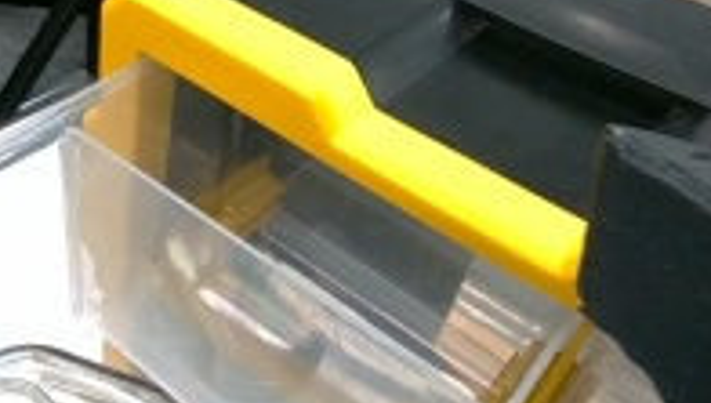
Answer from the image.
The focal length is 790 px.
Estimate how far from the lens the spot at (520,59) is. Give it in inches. 8.3 in
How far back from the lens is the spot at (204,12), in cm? 18.6 cm
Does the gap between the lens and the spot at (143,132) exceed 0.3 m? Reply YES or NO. NO
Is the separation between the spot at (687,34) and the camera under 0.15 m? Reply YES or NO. NO
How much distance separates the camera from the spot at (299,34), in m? 0.186 m
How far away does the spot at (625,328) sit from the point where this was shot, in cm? 10.1 cm
